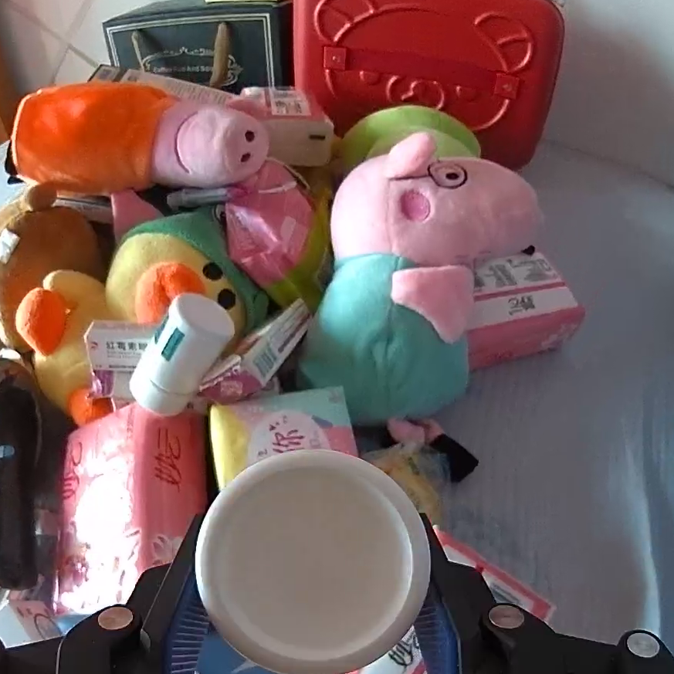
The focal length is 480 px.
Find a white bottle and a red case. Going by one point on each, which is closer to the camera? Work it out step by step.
White bottle: pixel (181, 352), depth ≈ 21.8 cm
Red case: pixel (428, 44), depth ≈ 37.5 cm
Depths: 21.8 < 37.5
Answer: white bottle
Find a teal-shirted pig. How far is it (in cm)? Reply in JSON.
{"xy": [412, 260], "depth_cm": 25.6}
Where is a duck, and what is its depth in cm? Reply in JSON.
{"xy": [167, 283], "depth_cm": 26.0}
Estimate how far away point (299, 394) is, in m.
0.251
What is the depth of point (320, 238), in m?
0.329
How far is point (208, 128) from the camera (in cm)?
26.0
